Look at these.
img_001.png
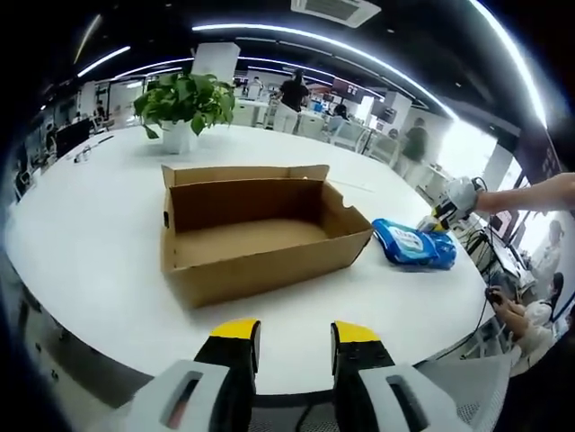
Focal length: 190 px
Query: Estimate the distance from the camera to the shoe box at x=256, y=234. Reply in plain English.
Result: The camera is separated from the shoe box at x=256, y=234 by 0.330 m.
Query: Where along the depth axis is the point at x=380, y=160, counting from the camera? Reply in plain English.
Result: The z-distance from the camera to the point at x=380, y=160 is 2.832 m.
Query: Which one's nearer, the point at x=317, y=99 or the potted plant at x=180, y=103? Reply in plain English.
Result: In the comparison between the point at x=317, y=99 and the potted plant at x=180, y=103, the closer to the camera is the potted plant at x=180, y=103.
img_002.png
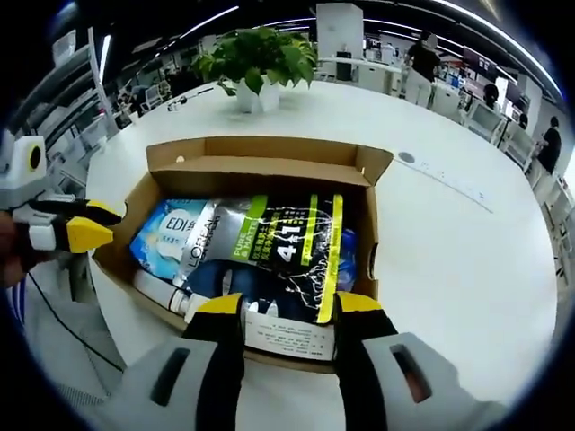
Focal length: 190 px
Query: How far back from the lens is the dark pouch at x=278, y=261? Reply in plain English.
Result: The camera is separated from the dark pouch at x=278, y=261 by 0.154 m.
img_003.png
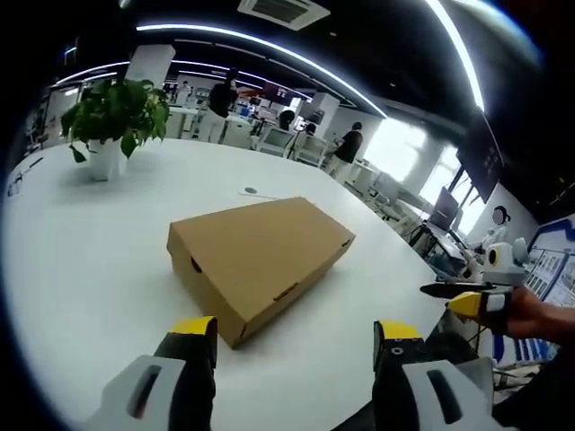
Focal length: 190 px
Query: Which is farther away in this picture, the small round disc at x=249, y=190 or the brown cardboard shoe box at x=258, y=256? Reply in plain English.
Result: Depth comparison of the small round disc at x=249, y=190 and the brown cardboard shoe box at x=258, y=256: the farther is the small round disc.
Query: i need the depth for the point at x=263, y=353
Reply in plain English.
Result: In this image, the depth of the point at x=263, y=353 is roughly 0.207 m.
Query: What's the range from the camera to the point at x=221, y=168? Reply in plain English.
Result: Along the camera's viewing axis, the point at x=221, y=168 is 0.636 m out.
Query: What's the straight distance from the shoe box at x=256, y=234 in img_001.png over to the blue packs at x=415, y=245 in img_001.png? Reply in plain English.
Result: Going straight from the shoe box at x=256, y=234 in img_001.png to the blue packs at x=415, y=245 in img_001.png covers 0.350 m.
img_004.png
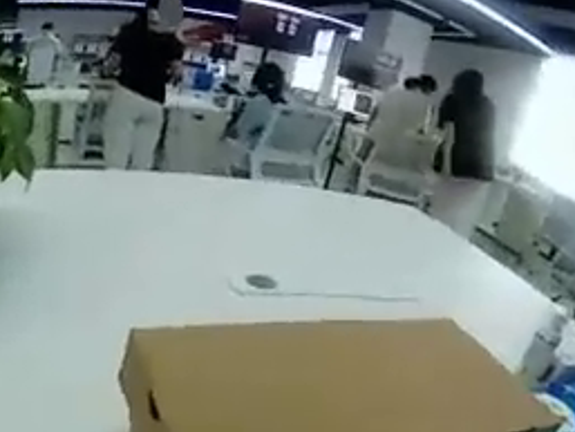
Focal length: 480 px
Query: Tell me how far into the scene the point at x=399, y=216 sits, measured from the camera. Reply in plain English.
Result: The depth of the point at x=399, y=216 is 1.208 m.
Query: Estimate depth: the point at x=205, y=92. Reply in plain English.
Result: The camera sees the point at x=205, y=92 at a depth of 4.841 m.
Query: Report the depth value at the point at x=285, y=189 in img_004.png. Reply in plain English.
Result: Looking through the camera, the point at x=285, y=189 in img_004.png is about 1.168 m away.
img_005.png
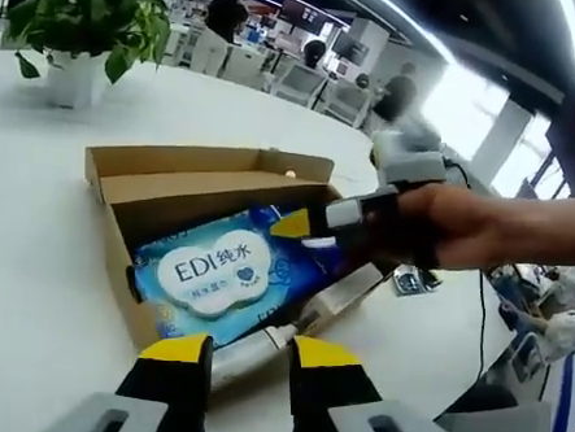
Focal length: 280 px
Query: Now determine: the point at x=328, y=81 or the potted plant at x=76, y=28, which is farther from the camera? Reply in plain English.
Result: Of the two, the point at x=328, y=81 and the potted plant at x=76, y=28, the farther is the point at x=328, y=81.
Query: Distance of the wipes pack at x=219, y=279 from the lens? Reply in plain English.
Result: The estimated depth of the wipes pack at x=219, y=279 from the camera is 0.234 m.
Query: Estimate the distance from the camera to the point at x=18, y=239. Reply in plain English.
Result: The z-distance from the camera to the point at x=18, y=239 is 0.182 m.
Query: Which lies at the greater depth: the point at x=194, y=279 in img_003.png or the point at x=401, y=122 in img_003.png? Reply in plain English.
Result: Of the point at x=194, y=279 in img_003.png and the point at x=401, y=122 in img_003.png, the camera is farther from the point at x=401, y=122 in img_003.png.
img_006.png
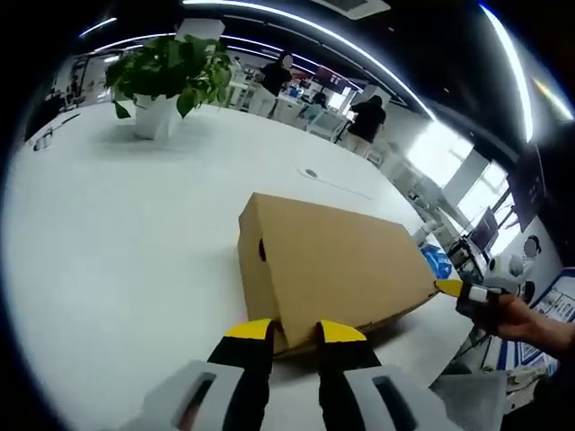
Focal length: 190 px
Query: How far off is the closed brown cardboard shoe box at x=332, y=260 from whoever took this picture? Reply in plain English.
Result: The estimated depth of the closed brown cardboard shoe box at x=332, y=260 from the camera is 0.162 m.
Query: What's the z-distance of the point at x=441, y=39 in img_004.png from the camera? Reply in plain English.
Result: From the lens, the point at x=441, y=39 in img_004.png is about 5.368 m away.
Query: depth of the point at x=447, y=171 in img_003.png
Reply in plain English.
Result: The depth of the point at x=447, y=171 in img_003.png is 3.113 m.
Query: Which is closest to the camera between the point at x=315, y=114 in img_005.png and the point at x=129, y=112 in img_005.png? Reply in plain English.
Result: Between the point at x=315, y=114 in img_005.png and the point at x=129, y=112 in img_005.png, the one that comes first in depth is the point at x=129, y=112 in img_005.png.
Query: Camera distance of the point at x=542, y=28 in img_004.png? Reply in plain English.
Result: Seen from the camera, the point at x=542, y=28 in img_004.png lies at a depth of 4.206 m.
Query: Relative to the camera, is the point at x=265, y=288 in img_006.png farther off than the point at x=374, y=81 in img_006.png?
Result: no
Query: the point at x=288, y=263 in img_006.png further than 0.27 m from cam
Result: no
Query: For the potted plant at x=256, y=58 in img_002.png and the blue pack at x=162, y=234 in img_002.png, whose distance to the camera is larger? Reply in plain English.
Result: Between the potted plant at x=256, y=58 in img_002.png and the blue pack at x=162, y=234 in img_002.png, the greater distance from the camera belongs to the potted plant.
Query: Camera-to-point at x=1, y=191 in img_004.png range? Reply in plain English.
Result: As far as I can tell, the point at x=1, y=191 in img_004.png is 0.804 m from the camera.
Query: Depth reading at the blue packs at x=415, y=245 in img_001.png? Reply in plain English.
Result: The photo places the blue packs at x=415, y=245 in img_001.png at a depth of 0.376 m.
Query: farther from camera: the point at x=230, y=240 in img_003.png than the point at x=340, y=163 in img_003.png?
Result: no
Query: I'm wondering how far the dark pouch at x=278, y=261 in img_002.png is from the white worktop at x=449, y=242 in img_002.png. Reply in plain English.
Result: The white worktop at x=449, y=242 in img_002.png and the dark pouch at x=278, y=261 in img_002.png sit about 0.255 m from each other.
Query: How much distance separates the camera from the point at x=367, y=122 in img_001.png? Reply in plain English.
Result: The point at x=367, y=122 in img_001.png sits 2.957 m from the camera.
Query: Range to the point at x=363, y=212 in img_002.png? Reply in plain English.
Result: The z-distance from the camera to the point at x=363, y=212 in img_002.png is 0.158 m.
